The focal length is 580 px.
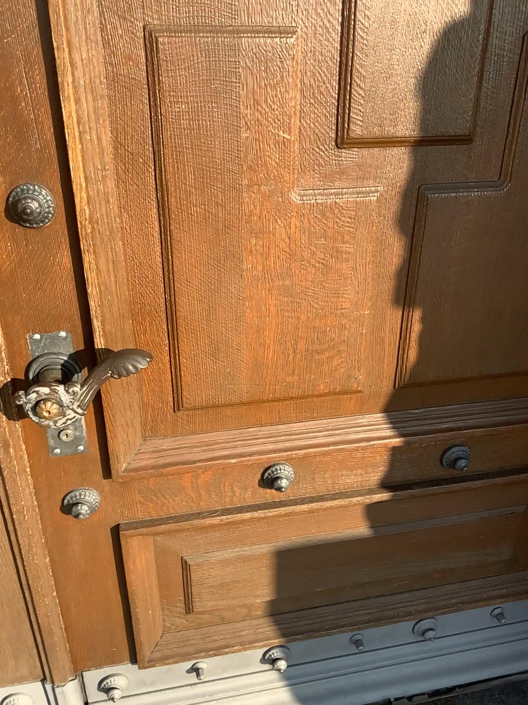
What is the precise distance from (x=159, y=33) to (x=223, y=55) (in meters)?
0.09

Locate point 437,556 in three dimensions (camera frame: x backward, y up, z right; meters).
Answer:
(-1.30, -0.47, 0.39)

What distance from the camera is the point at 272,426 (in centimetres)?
107

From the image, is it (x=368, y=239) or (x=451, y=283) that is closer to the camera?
(x=368, y=239)

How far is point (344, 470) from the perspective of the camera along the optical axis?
3.77ft

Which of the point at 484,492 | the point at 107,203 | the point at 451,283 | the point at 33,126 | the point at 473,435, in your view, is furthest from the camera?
the point at 484,492

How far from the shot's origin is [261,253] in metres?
0.91

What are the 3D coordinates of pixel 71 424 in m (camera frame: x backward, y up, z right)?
(-0.93, -0.13, -0.30)

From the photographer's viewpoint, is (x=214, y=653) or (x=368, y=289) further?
(x=214, y=653)

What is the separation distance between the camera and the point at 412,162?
0.92 meters

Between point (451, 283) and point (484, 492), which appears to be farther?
point (484, 492)

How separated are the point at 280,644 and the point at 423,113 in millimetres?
1119

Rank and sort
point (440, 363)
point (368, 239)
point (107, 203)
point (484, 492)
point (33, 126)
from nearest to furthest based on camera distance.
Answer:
point (33, 126)
point (107, 203)
point (368, 239)
point (440, 363)
point (484, 492)

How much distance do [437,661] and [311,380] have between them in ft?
2.81

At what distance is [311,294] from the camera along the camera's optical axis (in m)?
0.96

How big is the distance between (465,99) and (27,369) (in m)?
0.79

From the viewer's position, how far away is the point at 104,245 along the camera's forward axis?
2.79ft

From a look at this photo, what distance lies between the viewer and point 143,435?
1034 mm

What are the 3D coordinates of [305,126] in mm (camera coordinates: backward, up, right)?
(-856, 319, 62)

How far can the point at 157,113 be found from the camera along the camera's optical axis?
0.82 m

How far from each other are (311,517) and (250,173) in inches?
27.4

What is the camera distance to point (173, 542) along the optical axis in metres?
1.13

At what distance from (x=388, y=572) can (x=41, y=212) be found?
3.35 ft
